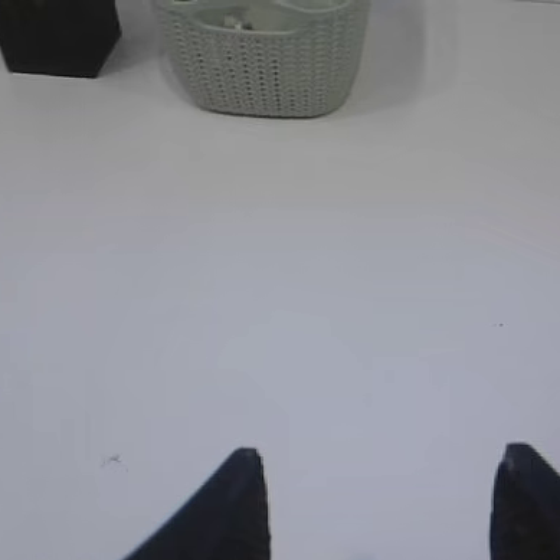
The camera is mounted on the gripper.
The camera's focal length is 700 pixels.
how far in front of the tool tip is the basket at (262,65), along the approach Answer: Estimated 42.7 centimeters.
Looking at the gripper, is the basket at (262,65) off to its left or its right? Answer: Left, that's it.
